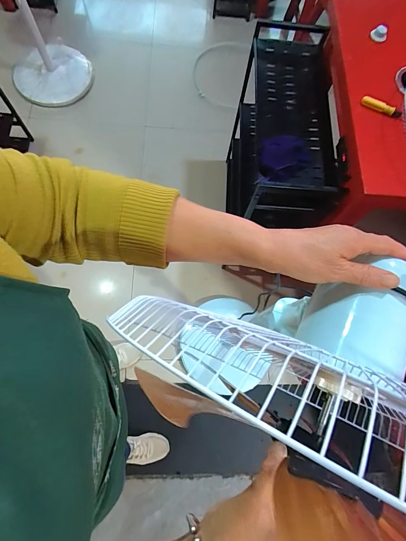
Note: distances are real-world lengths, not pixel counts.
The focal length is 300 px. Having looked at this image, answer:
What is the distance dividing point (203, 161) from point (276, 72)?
2.284 feet

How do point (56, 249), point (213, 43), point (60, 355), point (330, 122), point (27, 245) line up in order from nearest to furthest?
point (60, 355) → point (27, 245) → point (56, 249) → point (330, 122) → point (213, 43)

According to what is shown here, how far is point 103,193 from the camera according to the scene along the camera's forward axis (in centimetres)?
27.9

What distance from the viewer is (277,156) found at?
798mm

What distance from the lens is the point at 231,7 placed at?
78.25 inches

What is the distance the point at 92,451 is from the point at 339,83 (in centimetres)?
111.3

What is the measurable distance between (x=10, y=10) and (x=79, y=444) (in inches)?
87.46

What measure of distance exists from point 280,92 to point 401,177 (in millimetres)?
469

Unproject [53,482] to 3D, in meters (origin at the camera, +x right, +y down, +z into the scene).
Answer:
(-0.087, 0.124, 0.173)

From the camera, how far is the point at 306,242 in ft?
0.915

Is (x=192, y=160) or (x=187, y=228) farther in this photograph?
(x=192, y=160)

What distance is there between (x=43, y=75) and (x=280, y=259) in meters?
1.797

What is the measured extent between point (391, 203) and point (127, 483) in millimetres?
1252

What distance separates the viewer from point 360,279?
28.8 centimetres

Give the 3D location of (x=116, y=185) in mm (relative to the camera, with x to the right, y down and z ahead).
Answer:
(-84, -82, 287)

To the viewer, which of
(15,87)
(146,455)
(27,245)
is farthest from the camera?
(15,87)

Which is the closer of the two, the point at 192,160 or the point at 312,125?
the point at 312,125

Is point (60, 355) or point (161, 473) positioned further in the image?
point (161, 473)

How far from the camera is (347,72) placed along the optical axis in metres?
0.869

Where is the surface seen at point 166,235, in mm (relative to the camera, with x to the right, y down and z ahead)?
(-35, -34, 283)

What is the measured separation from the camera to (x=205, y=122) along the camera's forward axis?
1.597 m

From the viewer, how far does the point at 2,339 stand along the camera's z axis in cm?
17.3

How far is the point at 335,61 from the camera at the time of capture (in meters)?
0.946
